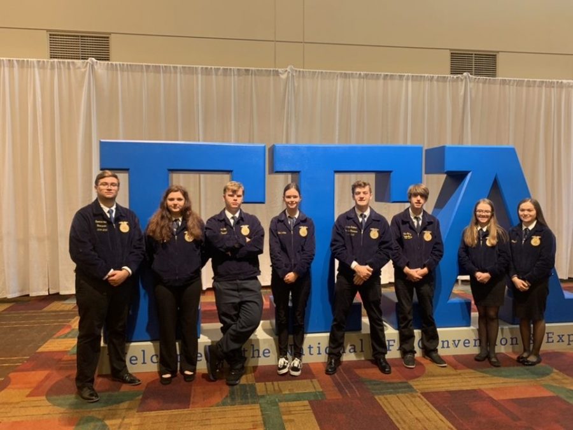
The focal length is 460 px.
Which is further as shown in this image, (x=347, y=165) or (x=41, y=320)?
(x=41, y=320)

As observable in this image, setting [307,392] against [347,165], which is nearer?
[307,392]

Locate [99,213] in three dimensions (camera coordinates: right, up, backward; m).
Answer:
(-1.22, 0.01, -2.96)

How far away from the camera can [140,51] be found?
5.79 meters

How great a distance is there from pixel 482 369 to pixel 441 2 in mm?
4975

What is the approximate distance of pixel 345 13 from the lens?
6.08 metres

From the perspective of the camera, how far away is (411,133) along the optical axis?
6277mm

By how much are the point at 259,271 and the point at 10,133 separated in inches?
156

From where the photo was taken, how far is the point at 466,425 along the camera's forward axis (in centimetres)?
265

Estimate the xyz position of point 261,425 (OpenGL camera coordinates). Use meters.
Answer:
(-0.14, -1.22, -2.65)

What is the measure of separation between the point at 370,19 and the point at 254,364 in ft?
15.8

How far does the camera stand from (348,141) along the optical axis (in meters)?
6.14

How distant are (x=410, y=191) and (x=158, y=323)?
218 cm

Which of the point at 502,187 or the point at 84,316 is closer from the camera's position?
the point at 84,316

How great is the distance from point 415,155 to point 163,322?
2368 mm

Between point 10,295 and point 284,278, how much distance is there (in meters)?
4.11

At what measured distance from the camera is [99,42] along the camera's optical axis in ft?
18.9

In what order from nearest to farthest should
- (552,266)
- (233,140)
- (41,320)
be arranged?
(552,266) → (41,320) → (233,140)

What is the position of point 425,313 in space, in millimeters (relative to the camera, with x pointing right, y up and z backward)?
(1095, -772, -3586)

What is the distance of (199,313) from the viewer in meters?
3.50

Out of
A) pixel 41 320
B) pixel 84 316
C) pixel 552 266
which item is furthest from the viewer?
pixel 41 320

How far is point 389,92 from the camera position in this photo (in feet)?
20.2

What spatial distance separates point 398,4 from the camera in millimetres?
6164
